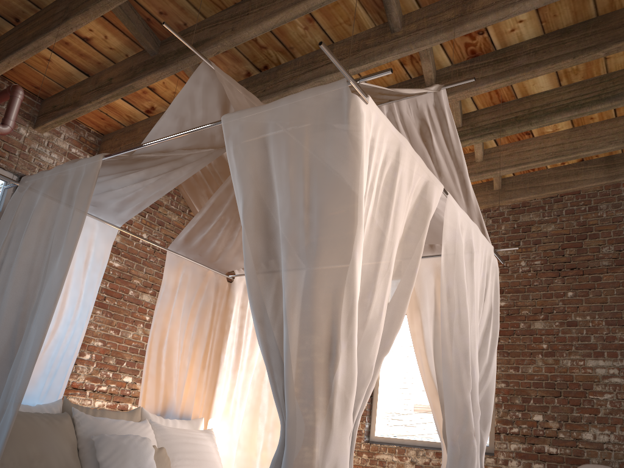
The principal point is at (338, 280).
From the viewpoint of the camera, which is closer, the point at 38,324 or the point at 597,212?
the point at 38,324

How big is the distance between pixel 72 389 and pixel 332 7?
3697 millimetres

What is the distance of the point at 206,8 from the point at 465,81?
6.15 feet

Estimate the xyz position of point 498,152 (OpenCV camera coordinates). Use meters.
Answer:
(1.42, -1.15, 4.80)

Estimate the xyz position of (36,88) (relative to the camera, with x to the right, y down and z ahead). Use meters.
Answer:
(-2.49, -1.58, 4.41)

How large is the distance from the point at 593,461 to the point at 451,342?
238 centimetres

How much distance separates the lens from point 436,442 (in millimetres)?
5033

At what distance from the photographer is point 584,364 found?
4506 mm

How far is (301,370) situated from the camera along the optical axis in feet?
5.64

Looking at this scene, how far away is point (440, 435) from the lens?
305 centimetres

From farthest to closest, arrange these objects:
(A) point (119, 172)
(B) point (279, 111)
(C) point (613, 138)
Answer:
1. (C) point (613, 138)
2. (A) point (119, 172)
3. (B) point (279, 111)

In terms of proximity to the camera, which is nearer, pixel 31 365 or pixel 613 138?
pixel 31 365

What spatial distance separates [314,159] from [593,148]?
10.9 ft

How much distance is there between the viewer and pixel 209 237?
13.2 ft

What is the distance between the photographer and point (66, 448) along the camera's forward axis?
2.91m

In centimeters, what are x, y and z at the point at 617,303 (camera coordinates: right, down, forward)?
(234, 19, 451)

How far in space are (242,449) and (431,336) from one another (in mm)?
1642

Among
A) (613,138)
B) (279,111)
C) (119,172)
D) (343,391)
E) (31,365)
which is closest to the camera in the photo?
(343,391)

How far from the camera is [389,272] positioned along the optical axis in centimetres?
202

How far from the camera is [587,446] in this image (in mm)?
4314

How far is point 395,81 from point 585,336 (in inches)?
104

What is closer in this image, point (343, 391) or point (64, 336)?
point (343, 391)

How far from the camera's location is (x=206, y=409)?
14.0 feet
